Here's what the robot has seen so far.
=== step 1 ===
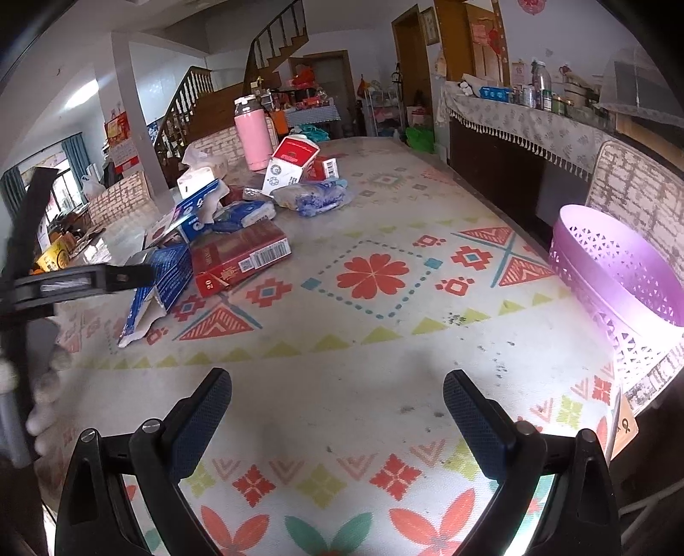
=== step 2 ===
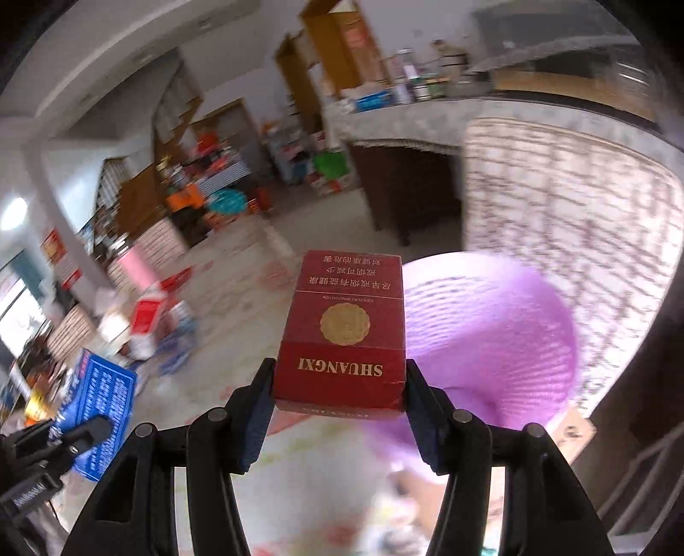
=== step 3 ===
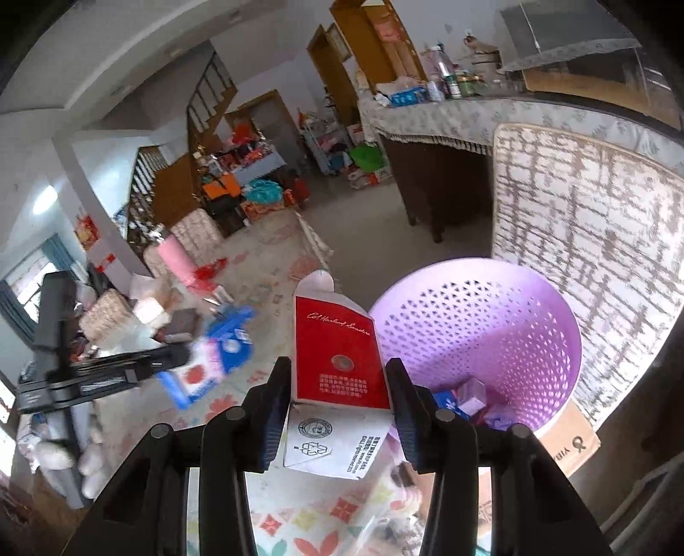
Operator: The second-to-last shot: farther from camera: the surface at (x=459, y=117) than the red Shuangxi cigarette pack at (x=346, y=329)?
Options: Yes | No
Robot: Yes
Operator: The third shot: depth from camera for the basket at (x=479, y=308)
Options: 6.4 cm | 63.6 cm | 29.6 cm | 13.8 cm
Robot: 29.6 cm
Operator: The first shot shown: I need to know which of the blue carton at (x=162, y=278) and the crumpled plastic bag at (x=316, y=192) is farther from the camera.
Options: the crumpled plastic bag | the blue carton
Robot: the crumpled plastic bag
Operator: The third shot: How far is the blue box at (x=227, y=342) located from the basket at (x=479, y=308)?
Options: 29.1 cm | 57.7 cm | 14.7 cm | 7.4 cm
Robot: 29.1 cm
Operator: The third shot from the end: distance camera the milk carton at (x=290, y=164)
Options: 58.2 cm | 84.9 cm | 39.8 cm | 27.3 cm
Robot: 27.3 cm
